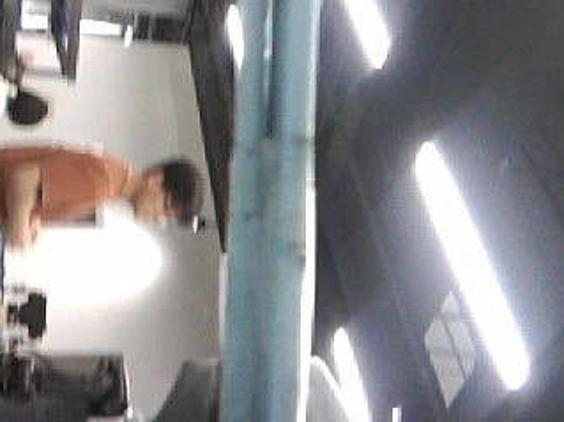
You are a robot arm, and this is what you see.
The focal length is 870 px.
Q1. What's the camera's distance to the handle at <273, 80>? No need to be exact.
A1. 4 inches

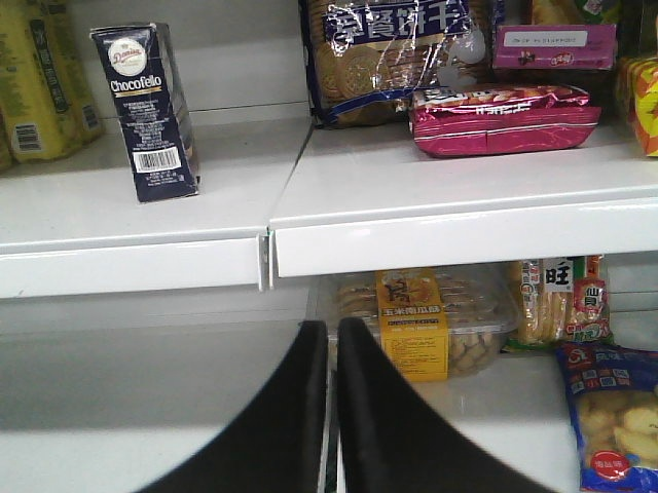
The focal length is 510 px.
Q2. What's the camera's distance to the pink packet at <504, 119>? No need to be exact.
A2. 14 inches

